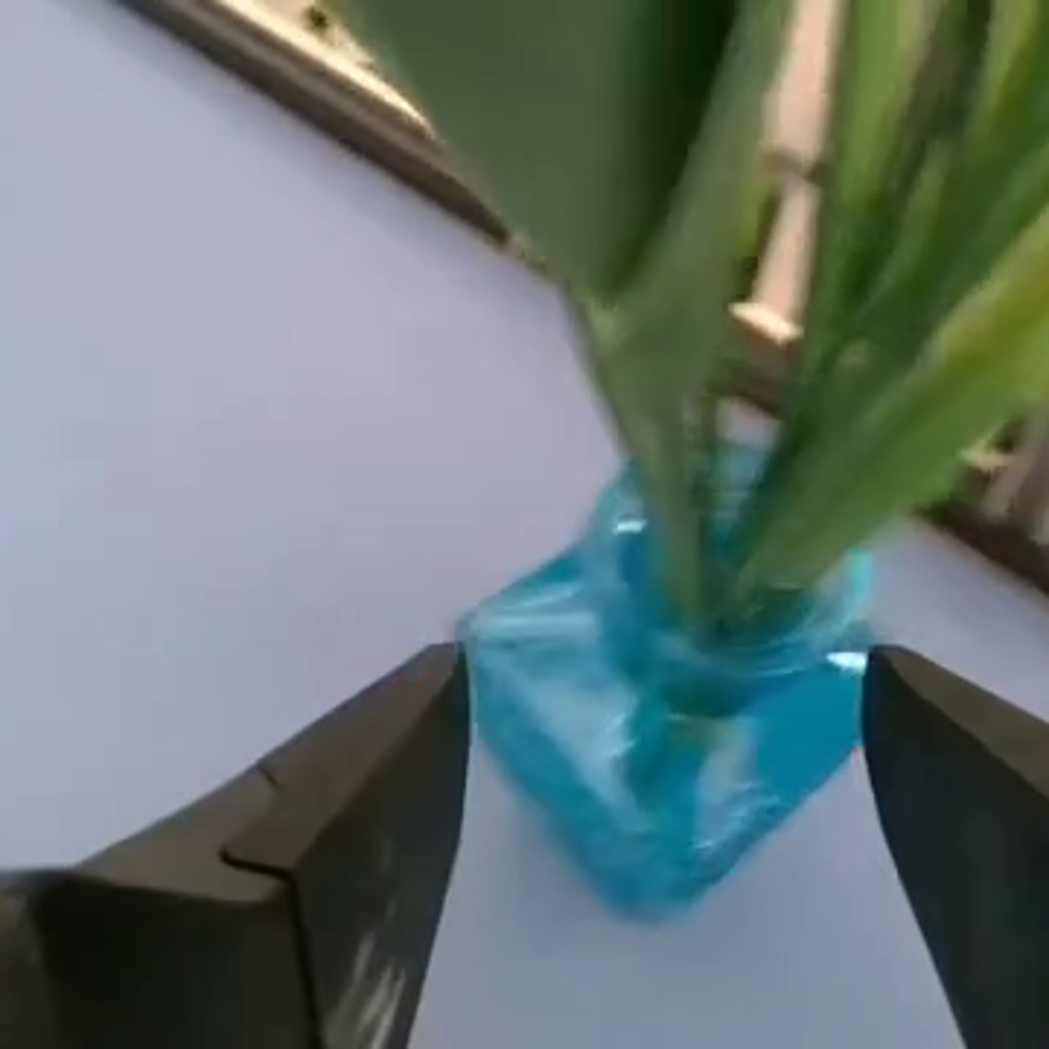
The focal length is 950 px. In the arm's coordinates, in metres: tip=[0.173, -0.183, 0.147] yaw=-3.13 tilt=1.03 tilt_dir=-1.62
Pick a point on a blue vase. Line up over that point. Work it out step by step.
Blue vase: at (665, 727)
Spot straight below the gripper: (571, 980)
Offset right in the image ≈ 0.009 m
Offset up in the image ≈ 0.023 m
Image right, in the arm's axes = (cos(yaw), sin(yaw)) = (cos(-3.13), sin(-3.13)) = (-1.000, -0.012)
Image up, in the arm's axes = (-sin(yaw), cos(yaw)) = (0.012, -1.000)
Move = offset right · image right + offset up · image up = 0.009 · (-1.000, -0.012) + 0.023 · (0.012, -1.000) = (-0.009, -0.023) m
Target = tip + move = (0.173, -0.183) + (-0.009, -0.023) = (0.164, -0.206) m
Length of the move = √((-0.009)² + (-0.023)²) = 0.025 m
Lined up before moving (within 0.02 m)? 0.025 ≥ 0.02, so no
